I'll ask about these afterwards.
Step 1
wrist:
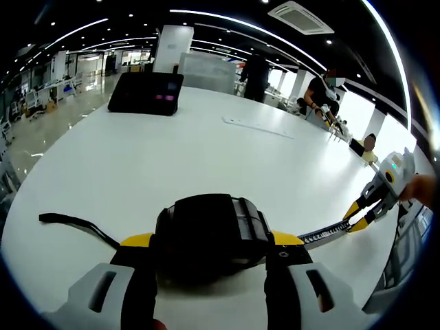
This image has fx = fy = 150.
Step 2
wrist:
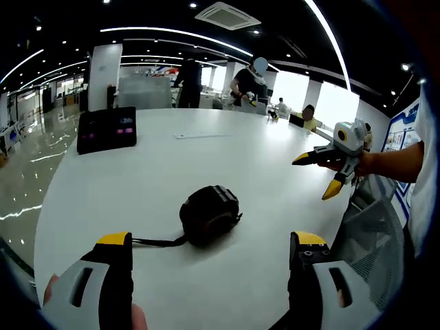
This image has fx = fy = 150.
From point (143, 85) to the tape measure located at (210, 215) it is 122 cm.
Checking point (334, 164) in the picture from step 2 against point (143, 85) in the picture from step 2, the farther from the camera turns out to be point (143, 85) in the picture from step 2.
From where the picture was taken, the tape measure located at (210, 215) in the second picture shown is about 17 cm away.
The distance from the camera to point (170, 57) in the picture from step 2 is 467 cm.
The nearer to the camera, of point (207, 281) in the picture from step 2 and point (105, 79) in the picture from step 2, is point (207, 281) in the picture from step 2.
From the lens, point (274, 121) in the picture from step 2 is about 147 cm away.
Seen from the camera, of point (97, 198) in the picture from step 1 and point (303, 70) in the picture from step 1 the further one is point (303, 70) in the picture from step 1.
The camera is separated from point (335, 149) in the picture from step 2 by 25 cm.
